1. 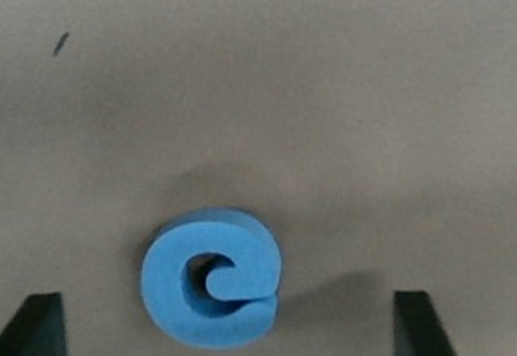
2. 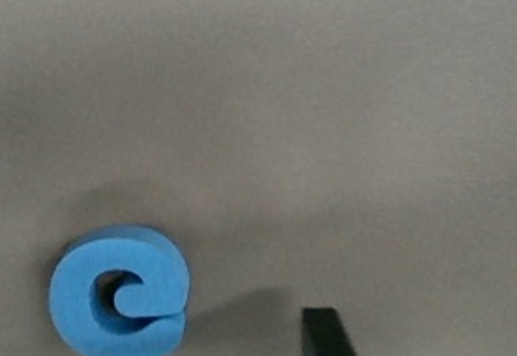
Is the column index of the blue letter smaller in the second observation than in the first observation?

yes

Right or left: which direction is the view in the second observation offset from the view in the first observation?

right

